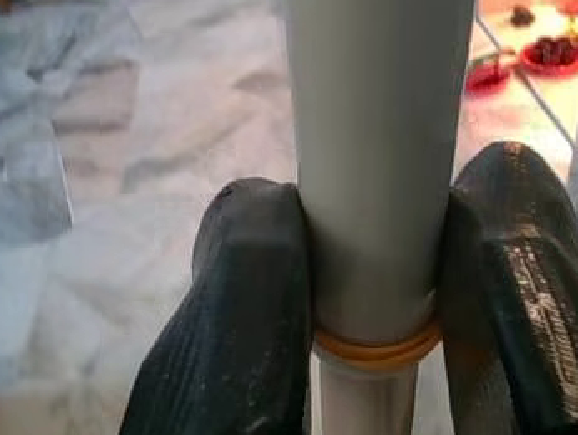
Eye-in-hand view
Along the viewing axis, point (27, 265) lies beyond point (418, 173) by 1184 millimeters.
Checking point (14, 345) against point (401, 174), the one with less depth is point (401, 174).
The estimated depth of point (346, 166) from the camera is 80 millimeters.
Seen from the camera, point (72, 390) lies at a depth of 1030 millimeters.
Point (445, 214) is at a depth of 91 millimeters.
